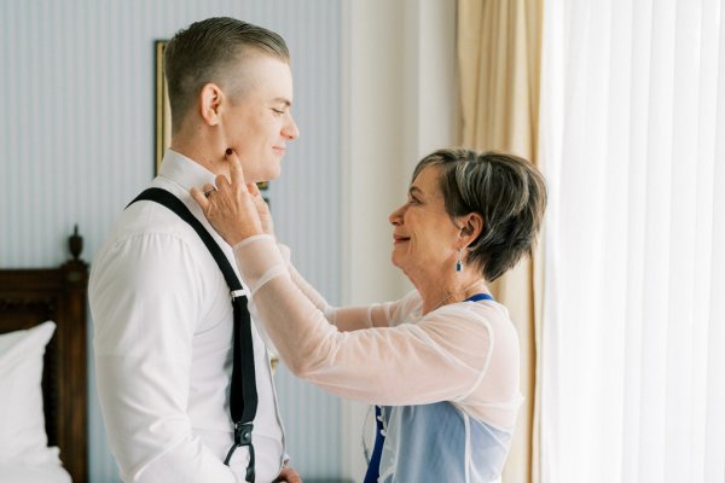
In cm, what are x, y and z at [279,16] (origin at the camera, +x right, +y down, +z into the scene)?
(-37, -100, 322)

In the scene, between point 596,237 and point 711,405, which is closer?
point 711,405

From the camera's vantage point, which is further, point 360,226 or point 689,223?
point 360,226

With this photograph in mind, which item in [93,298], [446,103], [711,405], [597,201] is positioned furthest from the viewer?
[446,103]

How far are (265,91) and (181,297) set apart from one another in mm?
435

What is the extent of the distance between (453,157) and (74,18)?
2.21 meters

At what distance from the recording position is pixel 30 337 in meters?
2.89

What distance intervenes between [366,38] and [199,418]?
2.25 m

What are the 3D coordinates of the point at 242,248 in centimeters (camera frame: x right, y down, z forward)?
(-22, 1, 131)

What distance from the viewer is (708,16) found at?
1.65 metres

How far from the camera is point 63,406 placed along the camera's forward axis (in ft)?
9.91

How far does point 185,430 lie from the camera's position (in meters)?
1.20

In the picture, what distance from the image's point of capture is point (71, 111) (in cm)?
309

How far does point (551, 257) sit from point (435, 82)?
1.04 meters

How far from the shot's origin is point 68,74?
3.09 meters

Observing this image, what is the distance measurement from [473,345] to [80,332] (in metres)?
2.17

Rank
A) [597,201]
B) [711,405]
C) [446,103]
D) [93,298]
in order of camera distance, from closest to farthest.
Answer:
[93,298] < [711,405] < [597,201] < [446,103]

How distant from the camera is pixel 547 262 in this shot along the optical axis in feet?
7.40

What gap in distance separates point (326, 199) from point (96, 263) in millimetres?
2025

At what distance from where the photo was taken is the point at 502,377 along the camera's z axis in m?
1.42

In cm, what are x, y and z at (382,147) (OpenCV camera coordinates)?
(9, -41, 321)

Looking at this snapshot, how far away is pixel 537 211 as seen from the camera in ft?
5.05

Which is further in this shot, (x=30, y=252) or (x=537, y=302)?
(x=30, y=252)
